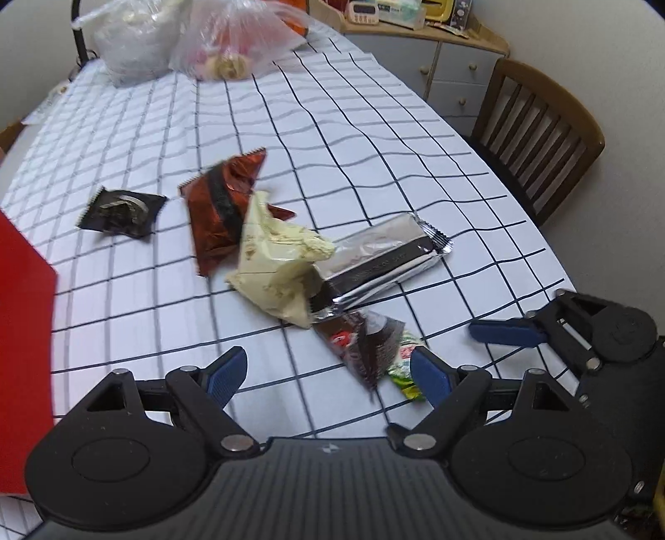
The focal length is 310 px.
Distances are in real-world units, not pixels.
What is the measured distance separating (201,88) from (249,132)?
18.2 centimetres

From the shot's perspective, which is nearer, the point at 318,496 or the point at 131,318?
the point at 318,496

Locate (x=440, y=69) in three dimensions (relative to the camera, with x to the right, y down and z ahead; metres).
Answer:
(0.319, -0.591, 0.702)

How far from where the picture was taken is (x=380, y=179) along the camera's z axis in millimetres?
292

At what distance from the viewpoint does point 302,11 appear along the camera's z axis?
387 mm

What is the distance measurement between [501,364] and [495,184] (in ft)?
0.69

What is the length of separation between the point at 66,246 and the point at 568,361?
414mm

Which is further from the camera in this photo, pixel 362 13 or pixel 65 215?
pixel 362 13

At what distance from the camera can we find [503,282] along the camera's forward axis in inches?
9.41

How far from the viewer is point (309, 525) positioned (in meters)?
0.04

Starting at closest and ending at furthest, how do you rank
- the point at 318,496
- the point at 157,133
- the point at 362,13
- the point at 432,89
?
the point at 318,496 < the point at 157,133 < the point at 362,13 < the point at 432,89

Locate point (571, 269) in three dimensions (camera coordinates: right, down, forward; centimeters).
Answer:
(75.9, -2.2, 75.5)

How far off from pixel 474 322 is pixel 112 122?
1.760 feet

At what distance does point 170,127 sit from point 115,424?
0.40 meters

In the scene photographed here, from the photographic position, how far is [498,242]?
10.38 inches

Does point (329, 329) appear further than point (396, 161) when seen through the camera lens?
No

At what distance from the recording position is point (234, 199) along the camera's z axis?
205 mm

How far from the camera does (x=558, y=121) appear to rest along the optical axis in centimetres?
62.1

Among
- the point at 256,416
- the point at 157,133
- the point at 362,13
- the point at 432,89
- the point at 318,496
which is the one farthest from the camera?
the point at 432,89

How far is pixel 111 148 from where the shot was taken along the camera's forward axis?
31.5 cm

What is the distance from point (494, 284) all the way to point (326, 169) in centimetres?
19.1

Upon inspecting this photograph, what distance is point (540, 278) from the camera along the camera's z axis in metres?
0.25

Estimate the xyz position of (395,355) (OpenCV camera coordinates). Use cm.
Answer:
(4.2, 5.1, 19.2)
